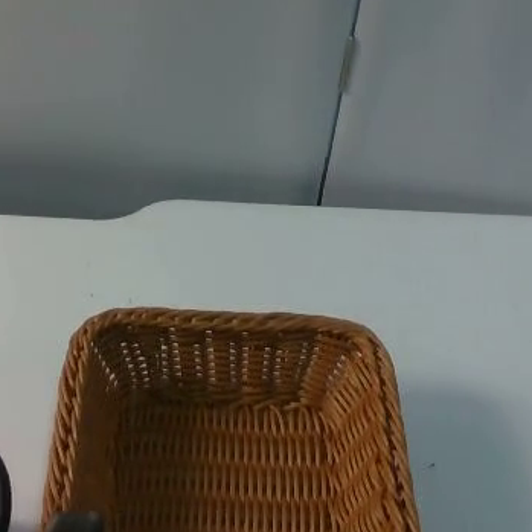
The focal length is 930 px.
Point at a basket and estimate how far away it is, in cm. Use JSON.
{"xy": [230, 441], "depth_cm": 60.1}
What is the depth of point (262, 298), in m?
0.694
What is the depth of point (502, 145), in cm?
74.3
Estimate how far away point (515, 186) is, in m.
0.774
